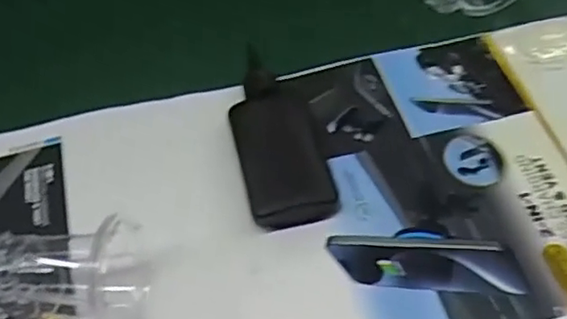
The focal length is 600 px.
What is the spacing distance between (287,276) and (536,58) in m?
0.26

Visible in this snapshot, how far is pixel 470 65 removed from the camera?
454 mm

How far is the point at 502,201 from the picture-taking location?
383 mm

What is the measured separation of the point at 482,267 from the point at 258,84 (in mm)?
189

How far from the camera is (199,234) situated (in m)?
0.37

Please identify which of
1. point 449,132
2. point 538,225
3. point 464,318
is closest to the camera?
point 464,318

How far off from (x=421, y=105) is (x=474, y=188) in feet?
0.24

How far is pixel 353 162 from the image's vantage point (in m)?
0.40

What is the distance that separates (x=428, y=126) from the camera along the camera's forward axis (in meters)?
0.42

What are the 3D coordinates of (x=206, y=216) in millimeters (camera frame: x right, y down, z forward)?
(-48, 36, 378)

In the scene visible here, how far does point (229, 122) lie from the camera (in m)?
0.40

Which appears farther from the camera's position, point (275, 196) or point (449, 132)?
point (449, 132)

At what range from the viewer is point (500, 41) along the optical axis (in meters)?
0.47

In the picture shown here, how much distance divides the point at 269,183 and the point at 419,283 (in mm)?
108

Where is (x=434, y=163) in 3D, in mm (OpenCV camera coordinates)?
(100, 2, 400)

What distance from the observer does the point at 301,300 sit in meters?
0.35

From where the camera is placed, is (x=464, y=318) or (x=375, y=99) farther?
(x=375, y=99)

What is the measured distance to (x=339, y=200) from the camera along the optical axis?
382mm

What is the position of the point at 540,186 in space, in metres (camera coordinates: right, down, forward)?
(0.167, 0.018, 0.392)

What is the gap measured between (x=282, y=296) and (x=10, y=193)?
18.6 centimetres

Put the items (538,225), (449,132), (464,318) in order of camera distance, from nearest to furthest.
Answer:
(464,318)
(538,225)
(449,132)

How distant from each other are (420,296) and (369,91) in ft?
0.51

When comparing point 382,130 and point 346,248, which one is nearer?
point 346,248
